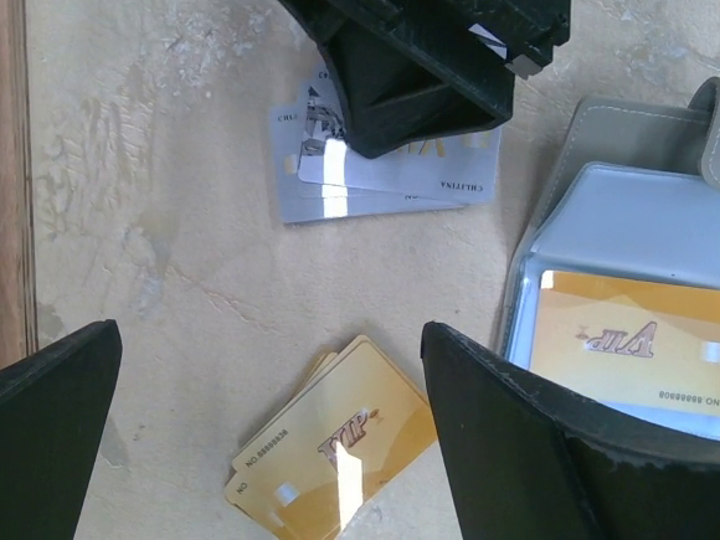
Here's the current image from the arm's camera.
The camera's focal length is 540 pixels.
(1) Can you tell me whether the card holder @ <677, 201> is more than 20 cm from the gripper's fingertips in a straight line? Reply YES or NO.
Solution: NO
(2) Is a rightward move of the orange-yellow credit card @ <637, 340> required to bring it in line with the stationary gripper? Reply YES or NO.
Solution: NO
(3) For the card holder @ <677, 201> to reach the orange-yellow credit card, which vertical direction in the image does it need to move?
Solution: down
